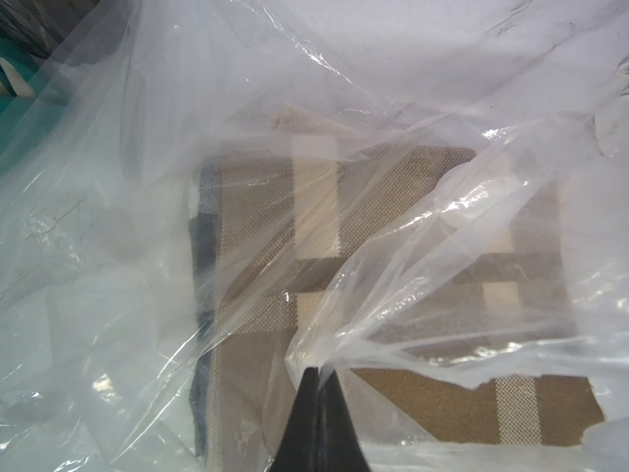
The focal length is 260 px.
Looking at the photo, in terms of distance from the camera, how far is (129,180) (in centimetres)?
22.9

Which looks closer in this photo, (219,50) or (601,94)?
(219,50)

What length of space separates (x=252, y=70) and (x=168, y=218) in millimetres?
148

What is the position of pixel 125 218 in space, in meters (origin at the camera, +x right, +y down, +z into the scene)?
(-0.158, -0.014, 0.228)

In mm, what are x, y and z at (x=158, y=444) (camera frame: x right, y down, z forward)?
(-124, 156, 219)

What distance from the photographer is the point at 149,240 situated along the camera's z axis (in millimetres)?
229

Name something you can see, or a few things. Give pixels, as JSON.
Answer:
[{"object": "folded brown plaid scarf", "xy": [378, 205]}, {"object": "vacuum bag", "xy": [461, 229]}]

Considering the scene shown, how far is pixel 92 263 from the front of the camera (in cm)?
22.3

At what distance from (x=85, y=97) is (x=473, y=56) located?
378 mm

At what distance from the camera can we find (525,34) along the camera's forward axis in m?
0.289

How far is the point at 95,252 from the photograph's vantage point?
224mm

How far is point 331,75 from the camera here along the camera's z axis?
0.256m

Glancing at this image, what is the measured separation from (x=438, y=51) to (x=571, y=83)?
174 mm

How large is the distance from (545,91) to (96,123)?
0.458 m

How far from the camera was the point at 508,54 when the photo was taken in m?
0.285

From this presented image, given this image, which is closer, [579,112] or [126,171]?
[126,171]

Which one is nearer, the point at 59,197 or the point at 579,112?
the point at 59,197

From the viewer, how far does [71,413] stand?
0.720 ft
